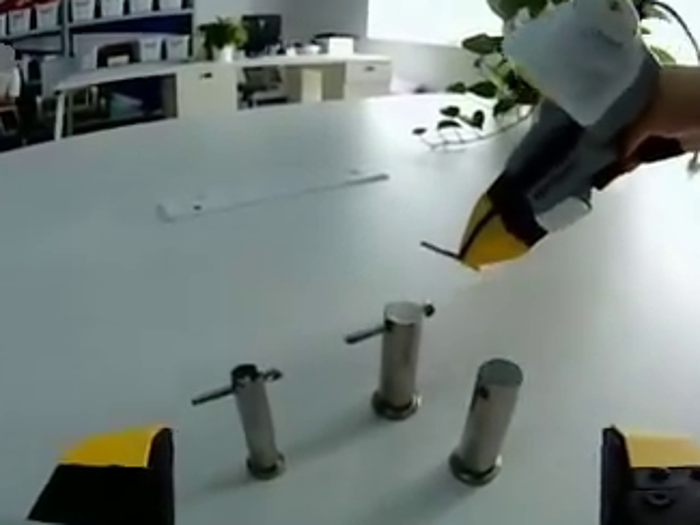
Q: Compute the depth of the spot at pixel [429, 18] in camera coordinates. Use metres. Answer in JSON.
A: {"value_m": 3.473}
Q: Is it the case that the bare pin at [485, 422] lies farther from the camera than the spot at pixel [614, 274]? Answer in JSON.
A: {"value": false}
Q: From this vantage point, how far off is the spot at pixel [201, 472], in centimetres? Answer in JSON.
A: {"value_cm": 20.0}
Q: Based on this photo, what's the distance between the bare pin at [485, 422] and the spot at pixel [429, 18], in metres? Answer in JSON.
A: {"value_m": 3.985}
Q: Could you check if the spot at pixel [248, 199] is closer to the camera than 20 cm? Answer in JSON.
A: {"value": false}
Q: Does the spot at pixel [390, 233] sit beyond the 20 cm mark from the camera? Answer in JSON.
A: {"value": true}
